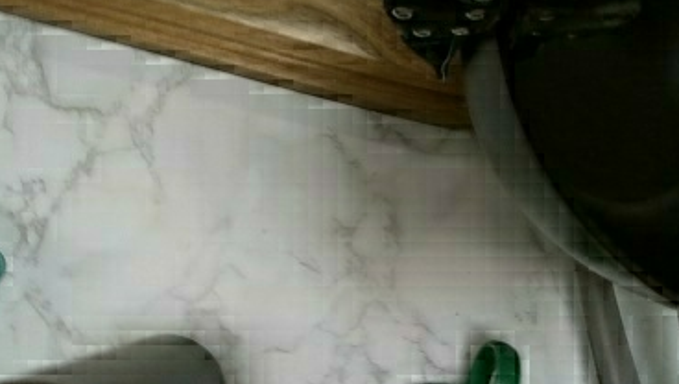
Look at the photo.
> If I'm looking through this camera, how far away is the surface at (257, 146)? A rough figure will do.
33 cm
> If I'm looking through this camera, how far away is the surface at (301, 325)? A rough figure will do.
33 cm
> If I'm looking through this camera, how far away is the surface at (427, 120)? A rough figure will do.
34 cm
